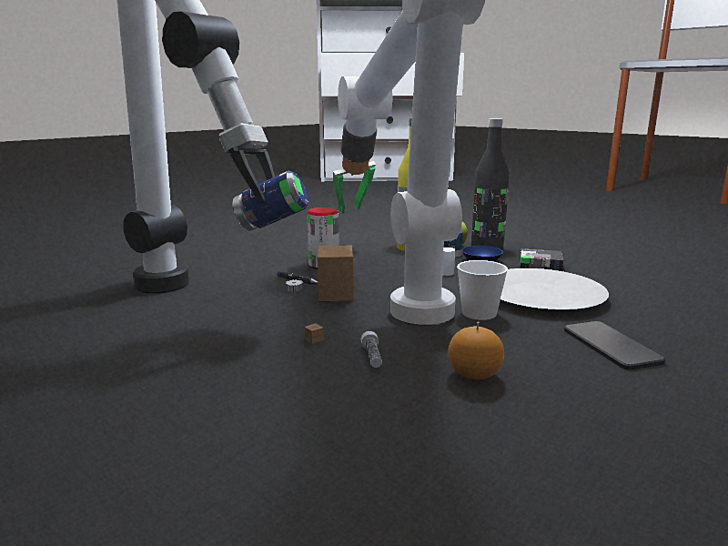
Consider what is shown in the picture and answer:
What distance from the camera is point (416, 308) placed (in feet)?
2.92

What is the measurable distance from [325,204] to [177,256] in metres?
0.69

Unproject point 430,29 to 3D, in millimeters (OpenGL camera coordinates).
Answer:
(91, 330, -759)

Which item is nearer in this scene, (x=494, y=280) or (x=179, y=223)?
(x=494, y=280)

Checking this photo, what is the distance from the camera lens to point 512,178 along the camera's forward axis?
7.909 ft

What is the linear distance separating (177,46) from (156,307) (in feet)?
1.42

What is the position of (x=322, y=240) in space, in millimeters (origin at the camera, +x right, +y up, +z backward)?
(-86, 67, -1162)

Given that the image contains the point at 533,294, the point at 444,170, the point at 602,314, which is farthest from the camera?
the point at 533,294

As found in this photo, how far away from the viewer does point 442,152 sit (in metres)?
0.83

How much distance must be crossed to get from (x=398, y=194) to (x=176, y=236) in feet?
1.47

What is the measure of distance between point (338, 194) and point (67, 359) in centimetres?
67.5

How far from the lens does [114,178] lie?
2.44m

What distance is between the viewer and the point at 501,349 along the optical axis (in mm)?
711

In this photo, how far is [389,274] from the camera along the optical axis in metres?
1.15

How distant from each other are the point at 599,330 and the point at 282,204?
0.52 metres

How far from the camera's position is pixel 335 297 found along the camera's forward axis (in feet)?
3.29

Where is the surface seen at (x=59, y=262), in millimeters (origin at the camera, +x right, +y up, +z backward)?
(-674, 23, -1240)

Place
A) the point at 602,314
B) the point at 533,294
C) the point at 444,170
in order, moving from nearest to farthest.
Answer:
the point at 444,170
the point at 602,314
the point at 533,294

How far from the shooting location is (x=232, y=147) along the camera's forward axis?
2.660 feet

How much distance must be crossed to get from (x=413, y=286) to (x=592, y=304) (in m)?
0.31

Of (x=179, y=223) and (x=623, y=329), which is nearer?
(x=623, y=329)

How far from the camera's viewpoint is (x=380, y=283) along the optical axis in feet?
3.61
